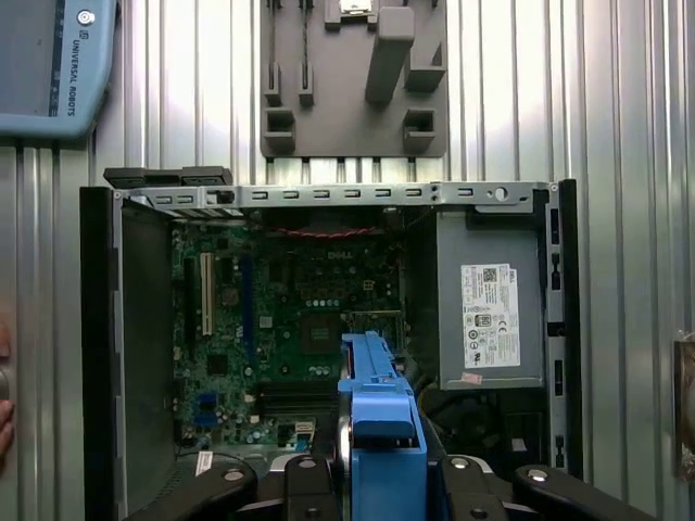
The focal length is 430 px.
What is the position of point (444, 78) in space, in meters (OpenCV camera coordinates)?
(0.111, -0.214, 0.488)

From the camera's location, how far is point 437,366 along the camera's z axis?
33.1cm

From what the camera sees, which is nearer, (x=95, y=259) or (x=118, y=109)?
(x=95, y=259)

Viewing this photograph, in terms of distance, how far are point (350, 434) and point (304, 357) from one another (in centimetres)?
34.1

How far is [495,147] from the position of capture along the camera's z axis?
1.610 feet

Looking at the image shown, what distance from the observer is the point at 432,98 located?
48.4cm

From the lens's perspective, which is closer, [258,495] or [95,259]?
[258,495]

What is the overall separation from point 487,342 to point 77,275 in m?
0.44

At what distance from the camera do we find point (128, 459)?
313 millimetres

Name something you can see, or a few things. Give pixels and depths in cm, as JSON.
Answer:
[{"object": "disk", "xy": [375, 424], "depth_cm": 12.0}, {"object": "green motherboard", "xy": [294, 315], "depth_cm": 46.1}, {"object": "power-supply box", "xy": [489, 315], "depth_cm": 32.4}]

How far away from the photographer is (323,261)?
1.519 ft

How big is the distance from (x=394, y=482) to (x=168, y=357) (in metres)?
0.39

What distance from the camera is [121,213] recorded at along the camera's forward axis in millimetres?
311

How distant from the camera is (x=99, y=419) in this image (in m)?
0.30

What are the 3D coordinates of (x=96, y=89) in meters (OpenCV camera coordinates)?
(-0.263, -0.185, 0.443)

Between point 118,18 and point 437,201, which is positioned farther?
point 118,18

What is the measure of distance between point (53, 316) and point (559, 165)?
598mm

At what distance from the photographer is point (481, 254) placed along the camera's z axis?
0.33 metres
